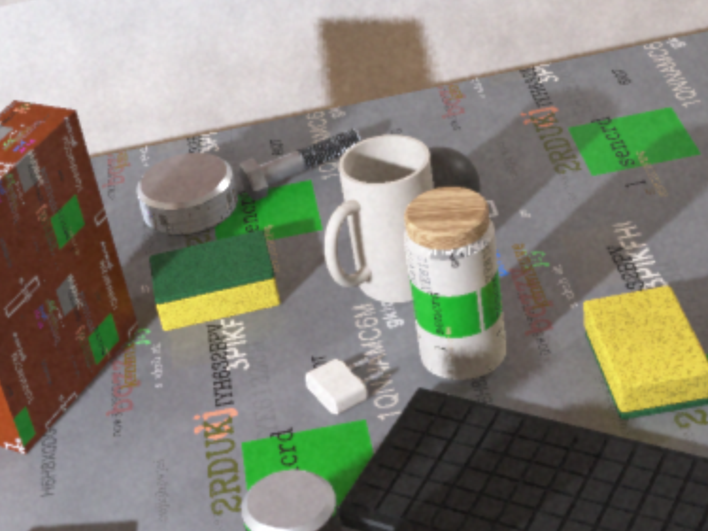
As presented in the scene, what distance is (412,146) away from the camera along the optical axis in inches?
45.19

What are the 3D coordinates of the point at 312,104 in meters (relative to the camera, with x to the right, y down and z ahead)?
(-0.043, -0.166, 1.543)

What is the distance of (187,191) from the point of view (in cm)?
127.0

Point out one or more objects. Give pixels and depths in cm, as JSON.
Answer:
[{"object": "plug", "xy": [338, 384], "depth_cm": 107.6}]

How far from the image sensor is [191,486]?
1036 millimetres

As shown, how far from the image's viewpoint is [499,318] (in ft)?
3.50

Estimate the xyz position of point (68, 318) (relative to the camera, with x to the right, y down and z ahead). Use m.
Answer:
(-0.212, 0.040, 1.099)

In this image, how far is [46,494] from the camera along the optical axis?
1048 millimetres

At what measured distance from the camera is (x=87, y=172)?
1.09m

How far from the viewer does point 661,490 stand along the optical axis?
0.96 m

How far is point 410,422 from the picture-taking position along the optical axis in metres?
1.03
